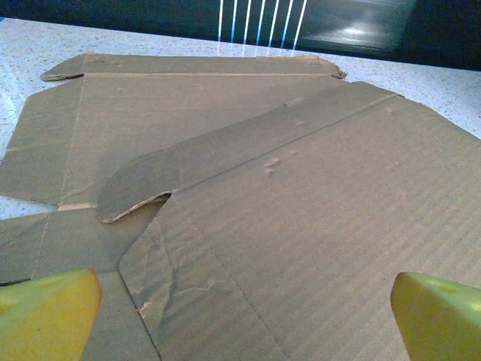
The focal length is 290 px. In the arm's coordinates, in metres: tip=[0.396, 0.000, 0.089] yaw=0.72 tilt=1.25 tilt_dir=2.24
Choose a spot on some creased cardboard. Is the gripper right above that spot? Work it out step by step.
Creased cardboard: at (301, 210)
Going straight down, the gripper lands at: (223, 351)
Offset right in the image ≈ 0.052 m
Offset up in the image ≈ 0.094 m
Image right, in the arm's axes = (cos(yaw), sin(yaw)) = (cos(0.72), sin(0.72)) = (0.752, 0.659)
Image up, in the arm's axes = (-sin(yaw), cos(yaw)) = (-0.659, 0.752)
Move = offset right × image right + offset up × image up = 0.052 × (0.752, 0.659) + 0.094 × (-0.659, 0.752) = (-0.023, 0.105) m
Goal = tip + move = (0.396, 0.000) + (-0.023, 0.105) = (0.373, 0.105) m
Distance to move = √((-0.023)² + 0.105²) = 0.107 m
Lined up (within 0.02 m)? 0.107 ≥ 0.02, so no
